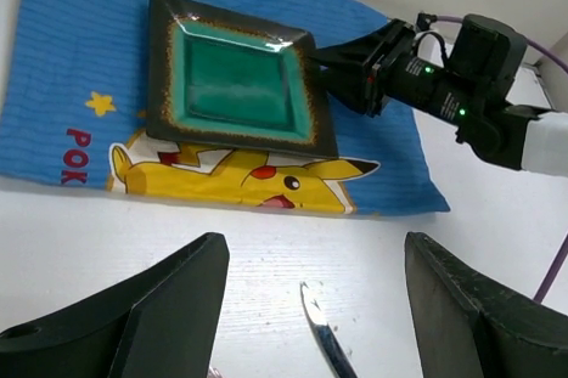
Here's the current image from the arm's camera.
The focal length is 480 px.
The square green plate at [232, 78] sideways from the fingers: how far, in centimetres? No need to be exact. From here, 11 centimetres to the left.
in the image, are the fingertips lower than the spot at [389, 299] No.
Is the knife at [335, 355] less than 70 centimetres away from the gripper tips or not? yes
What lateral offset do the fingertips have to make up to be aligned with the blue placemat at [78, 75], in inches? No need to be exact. I'd say 9 inches to the left.
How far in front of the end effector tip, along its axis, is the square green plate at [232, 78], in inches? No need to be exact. 14 inches or so.
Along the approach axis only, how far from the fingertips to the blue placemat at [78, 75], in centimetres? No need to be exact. 29 centimetres forward.
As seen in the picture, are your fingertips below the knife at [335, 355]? No.
